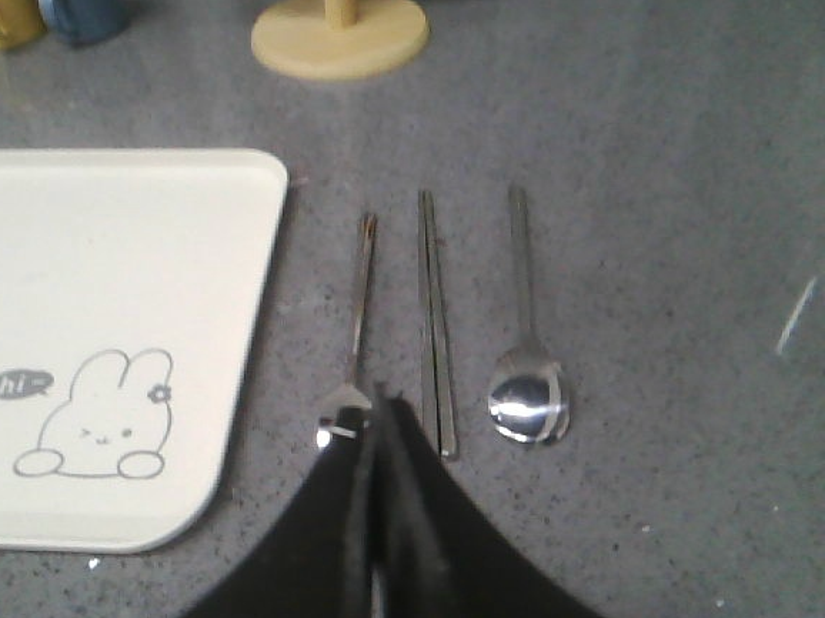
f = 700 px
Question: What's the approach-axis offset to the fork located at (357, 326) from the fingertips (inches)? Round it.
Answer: 9 inches.

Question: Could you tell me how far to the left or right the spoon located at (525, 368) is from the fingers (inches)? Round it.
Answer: Right: 3 inches.

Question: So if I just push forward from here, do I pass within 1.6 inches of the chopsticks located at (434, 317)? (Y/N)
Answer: N.

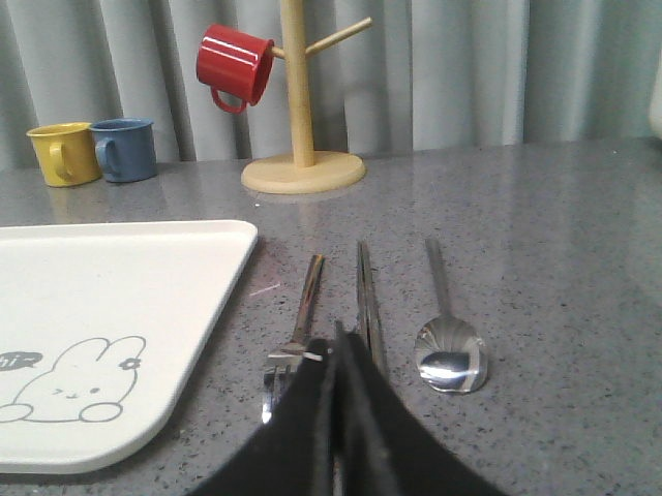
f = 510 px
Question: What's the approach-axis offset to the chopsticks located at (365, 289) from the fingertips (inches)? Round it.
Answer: 8 inches.

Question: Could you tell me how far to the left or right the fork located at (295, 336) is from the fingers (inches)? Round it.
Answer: Left: 1 inch.

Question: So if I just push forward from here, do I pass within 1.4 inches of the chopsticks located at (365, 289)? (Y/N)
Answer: N.

